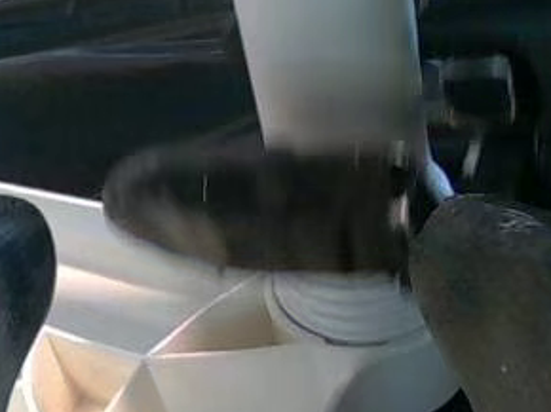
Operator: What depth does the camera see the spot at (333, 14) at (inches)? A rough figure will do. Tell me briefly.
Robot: I'd estimate 6 inches.
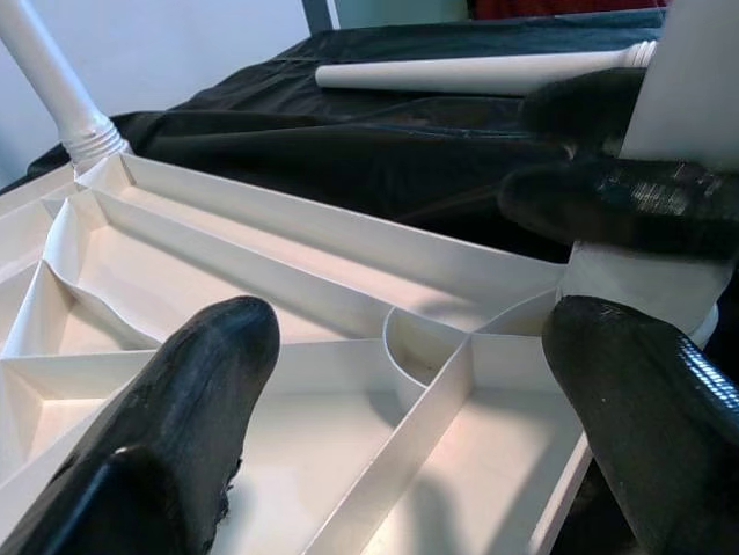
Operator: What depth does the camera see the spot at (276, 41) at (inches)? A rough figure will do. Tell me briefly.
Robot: I'd estimate 32 inches.
